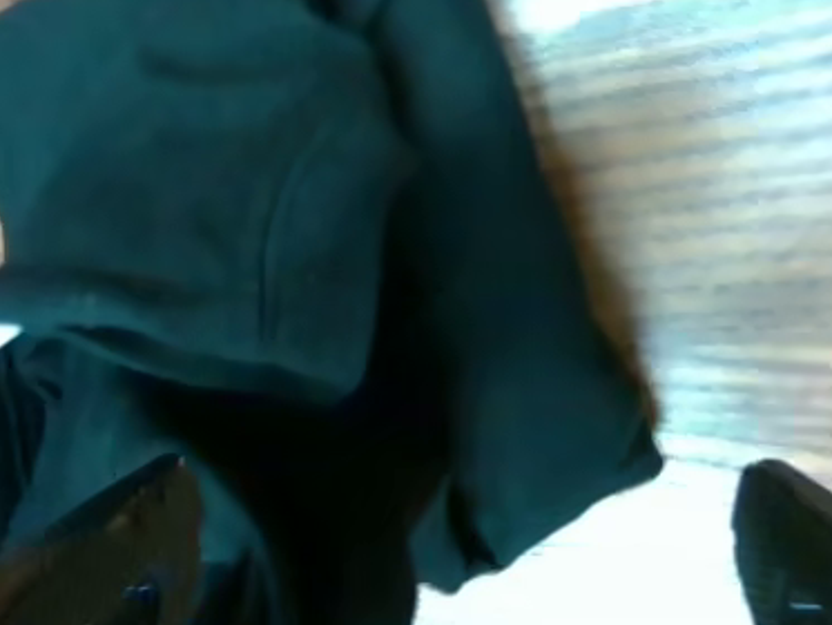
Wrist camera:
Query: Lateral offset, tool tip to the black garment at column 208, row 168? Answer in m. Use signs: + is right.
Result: -0.066
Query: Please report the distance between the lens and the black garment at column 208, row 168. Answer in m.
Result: 0.185
